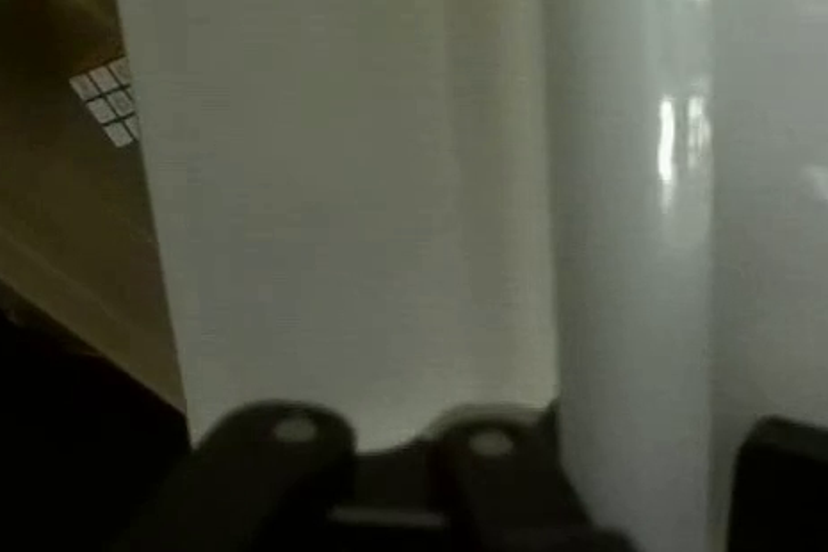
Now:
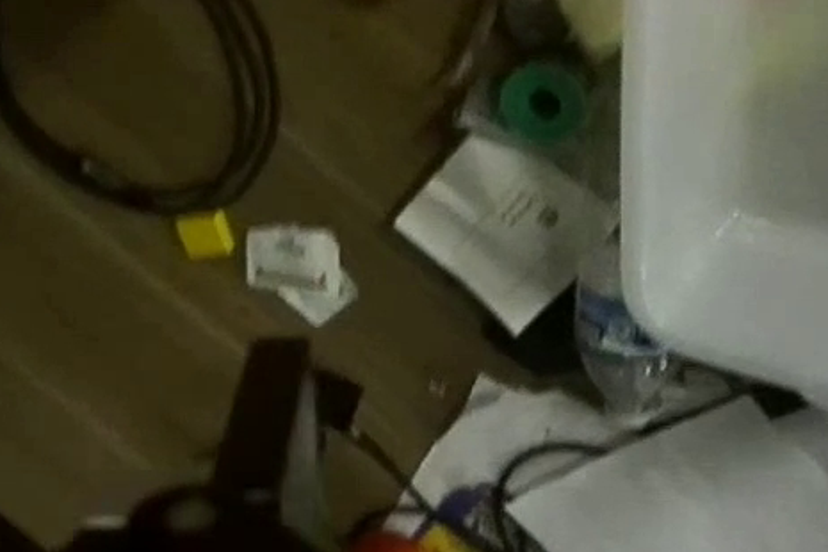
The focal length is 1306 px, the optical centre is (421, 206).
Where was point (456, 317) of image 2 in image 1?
hidden
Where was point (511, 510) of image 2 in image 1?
hidden
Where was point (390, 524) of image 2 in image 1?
hidden
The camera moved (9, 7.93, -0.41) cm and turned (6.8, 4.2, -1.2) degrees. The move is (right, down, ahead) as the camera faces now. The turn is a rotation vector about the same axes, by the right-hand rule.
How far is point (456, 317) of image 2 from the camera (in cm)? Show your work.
In image 1: hidden, so can't triangulate
Depth by eye ≈ 82.8 cm
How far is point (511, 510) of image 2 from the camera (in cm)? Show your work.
In image 1: hidden, so can't triangulate
Depth by eye ≈ 88.4 cm
